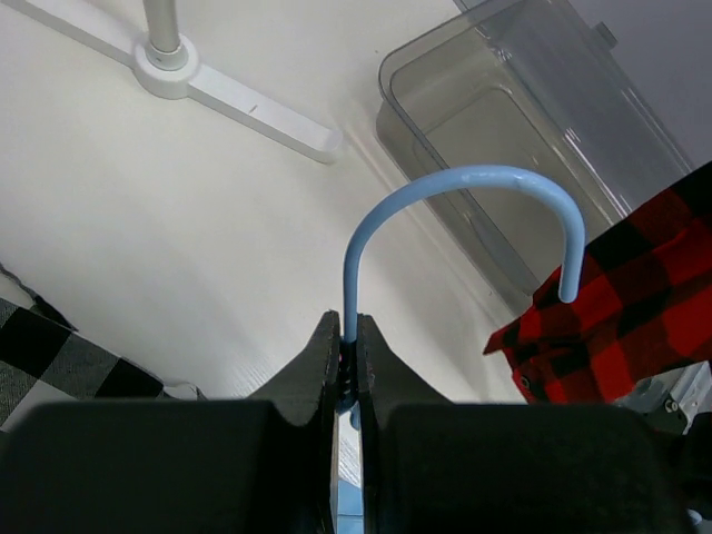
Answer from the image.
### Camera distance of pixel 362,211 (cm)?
~45.3 centimetres

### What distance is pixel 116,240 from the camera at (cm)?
~36.9 centimetres

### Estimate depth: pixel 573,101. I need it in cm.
~56.5 centimetres

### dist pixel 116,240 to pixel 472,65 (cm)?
~45.6 centimetres

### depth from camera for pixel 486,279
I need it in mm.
~481 millimetres

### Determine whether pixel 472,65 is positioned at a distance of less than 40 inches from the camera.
yes

